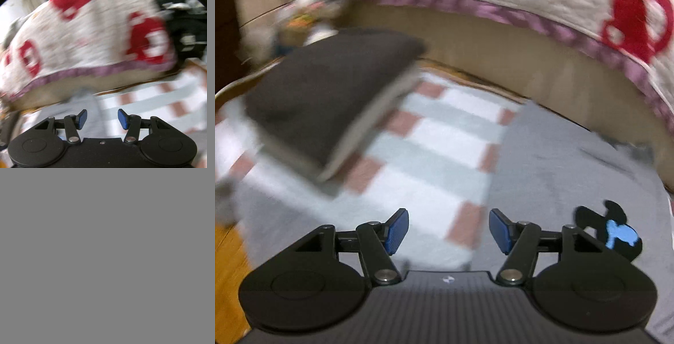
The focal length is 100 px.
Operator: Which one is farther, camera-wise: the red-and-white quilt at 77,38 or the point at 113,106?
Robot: In terms of distance to the camera, between the red-and-white quilt at 77,38 and the point at 113,106 the larger belongs to the point at 113,106.
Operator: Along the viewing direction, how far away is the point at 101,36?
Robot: The range from the camera to the point at 101,36 is 305 mm.
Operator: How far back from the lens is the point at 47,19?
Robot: The distance from the camera to the point at 47,19 comes out to 276 mm.
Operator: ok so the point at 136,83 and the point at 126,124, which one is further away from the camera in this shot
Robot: Of the point at 136,83 and the point at 126,124, the more distant from the viewpoint is the point at 136,83.
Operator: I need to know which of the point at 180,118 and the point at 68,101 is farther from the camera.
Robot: Out of the point at 180,118 and the point at 68,101, the one further from the camera is the point at 68,101.
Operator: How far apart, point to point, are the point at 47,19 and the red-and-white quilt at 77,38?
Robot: The segment joining the point at 47,19 and the red-and-white quilt at 77,38 has a length of 175 mm.
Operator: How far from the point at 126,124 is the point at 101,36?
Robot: distance from the point at 101,36 to the point at 126,124 is roughly 310 mm
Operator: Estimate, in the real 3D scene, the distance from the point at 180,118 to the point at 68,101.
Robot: Straight-line distance, the point at 180,118 to the point at 68,101: 567 mm.
